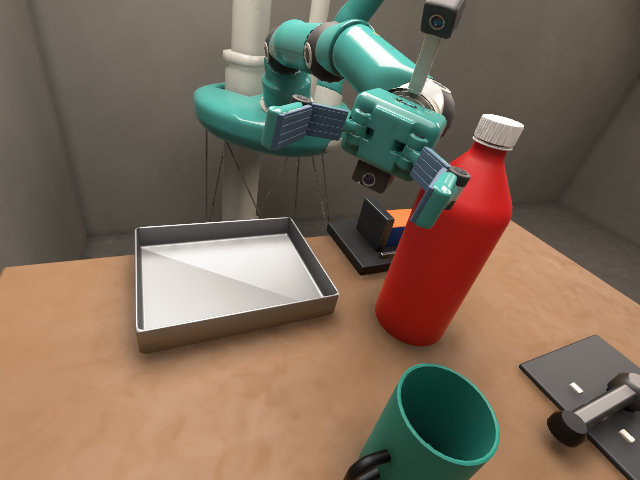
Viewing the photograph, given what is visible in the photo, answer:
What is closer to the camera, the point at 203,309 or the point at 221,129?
the point at 203,309

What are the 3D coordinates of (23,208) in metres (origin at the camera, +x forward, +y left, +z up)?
(0.885, 0.787, 0.084)

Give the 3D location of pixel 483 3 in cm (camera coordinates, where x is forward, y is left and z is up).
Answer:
(174.0, -85.3, 123.4)

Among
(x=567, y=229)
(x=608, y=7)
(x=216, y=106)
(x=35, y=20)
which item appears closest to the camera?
(x=216, y=106)

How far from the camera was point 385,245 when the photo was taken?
1.705 ft

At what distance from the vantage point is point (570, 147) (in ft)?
9.229

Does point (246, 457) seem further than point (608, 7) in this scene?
No

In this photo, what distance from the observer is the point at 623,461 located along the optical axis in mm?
322

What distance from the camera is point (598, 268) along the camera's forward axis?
7.549 feet

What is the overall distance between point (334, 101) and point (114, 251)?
1220mm

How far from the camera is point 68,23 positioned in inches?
45.63

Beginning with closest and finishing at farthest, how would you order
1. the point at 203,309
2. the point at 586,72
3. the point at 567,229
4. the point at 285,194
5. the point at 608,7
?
the point at 203,309, the point at 285,194, the point at 608,7, the point at 586,72, the point at 567,229

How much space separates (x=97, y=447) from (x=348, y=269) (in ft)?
1.138

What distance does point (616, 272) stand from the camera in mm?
2301

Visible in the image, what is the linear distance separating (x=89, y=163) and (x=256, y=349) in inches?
58.50

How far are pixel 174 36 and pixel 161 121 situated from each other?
1.115 feet

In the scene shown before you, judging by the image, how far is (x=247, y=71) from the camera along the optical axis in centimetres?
105.3

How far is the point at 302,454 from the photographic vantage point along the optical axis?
28.3 cm

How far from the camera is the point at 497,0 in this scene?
1762 millimetres

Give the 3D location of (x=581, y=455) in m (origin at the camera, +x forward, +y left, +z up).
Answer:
(0.328, -0.257, -0.212)

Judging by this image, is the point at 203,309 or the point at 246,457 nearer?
the point at 246,457

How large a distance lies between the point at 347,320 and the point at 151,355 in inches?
8.68

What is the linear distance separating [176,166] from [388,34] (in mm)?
1214
